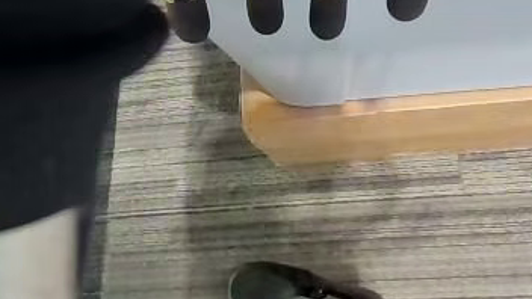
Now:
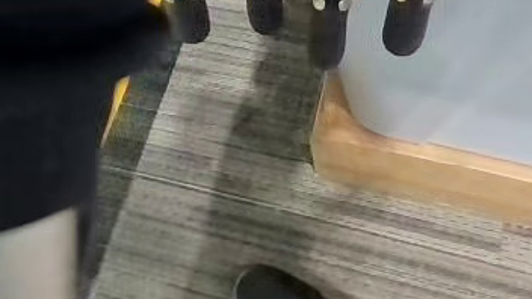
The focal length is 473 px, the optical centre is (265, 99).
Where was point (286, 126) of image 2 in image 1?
[238, 128]
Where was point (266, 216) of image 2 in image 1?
[242, 217]
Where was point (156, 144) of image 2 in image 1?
[120, 182]
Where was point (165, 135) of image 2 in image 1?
[126, 171]
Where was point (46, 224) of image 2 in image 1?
on the gripper
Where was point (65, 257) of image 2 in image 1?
on the gripper
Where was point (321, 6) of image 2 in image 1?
on the gripper
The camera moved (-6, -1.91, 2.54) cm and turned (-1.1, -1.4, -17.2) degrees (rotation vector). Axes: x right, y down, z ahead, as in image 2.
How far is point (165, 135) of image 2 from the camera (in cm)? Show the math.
Match in image 1: (126, 171)
Lens distortion: small
Corrected for the turn = (126, 171) rotated by (1.1, 1.4, 17.2) degrees = (125, 119)
Disparity in x = 125 - 165 = -40 px
Pixels from centre = 125 - 265 = -140 px
Depth = (focal length * move right - pixels from centre * move ahead) / disparity = (473 * (-6) - (-140) * 2.54) / (-40) = (-2838 - (-355.6)) / (-40) = -2482.4 / (-40) = 62.1 cm
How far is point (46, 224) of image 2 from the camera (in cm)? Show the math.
Match in image 1: it moves with the camera, so can't triangulate
Estimated depth ~ 6.3 cm
